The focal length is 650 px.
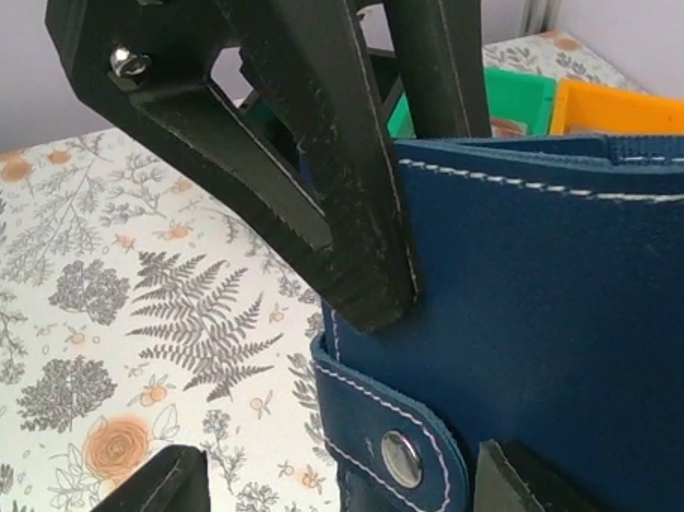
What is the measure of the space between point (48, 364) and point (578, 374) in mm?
442

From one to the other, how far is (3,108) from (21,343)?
0.949ft

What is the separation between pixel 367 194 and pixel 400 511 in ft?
0.188

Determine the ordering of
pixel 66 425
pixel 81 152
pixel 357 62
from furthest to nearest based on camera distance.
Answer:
1. pixel 81 152
2. pixel 66 425
3. pixel 357 62

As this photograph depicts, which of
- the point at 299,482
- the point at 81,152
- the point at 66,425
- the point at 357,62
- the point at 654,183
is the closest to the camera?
the point at 654,183

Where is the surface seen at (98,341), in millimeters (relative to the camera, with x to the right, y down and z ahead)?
(-175, 61, 460)

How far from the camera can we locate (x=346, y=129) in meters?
0.089

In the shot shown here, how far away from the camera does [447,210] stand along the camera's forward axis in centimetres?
8.7

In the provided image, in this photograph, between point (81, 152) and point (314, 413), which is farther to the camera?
point (81, 152)

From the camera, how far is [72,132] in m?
0.678

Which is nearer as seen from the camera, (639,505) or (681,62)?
(639,505)

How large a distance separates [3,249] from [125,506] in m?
0.518

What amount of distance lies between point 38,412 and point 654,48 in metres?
0.654

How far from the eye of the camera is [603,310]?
71mm

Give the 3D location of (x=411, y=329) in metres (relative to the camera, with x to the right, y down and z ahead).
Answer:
(0.011, 0.011, 0.099)

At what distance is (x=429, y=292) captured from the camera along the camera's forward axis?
0.094m

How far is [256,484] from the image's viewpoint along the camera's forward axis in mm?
388

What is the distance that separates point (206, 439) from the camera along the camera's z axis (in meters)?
0.408

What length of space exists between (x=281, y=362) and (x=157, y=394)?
0.281ft

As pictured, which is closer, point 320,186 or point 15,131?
point 320,186

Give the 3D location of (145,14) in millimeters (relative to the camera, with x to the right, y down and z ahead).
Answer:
(-31, -39, 102)

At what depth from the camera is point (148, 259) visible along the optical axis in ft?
1.691

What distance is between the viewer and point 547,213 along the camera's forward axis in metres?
0.073
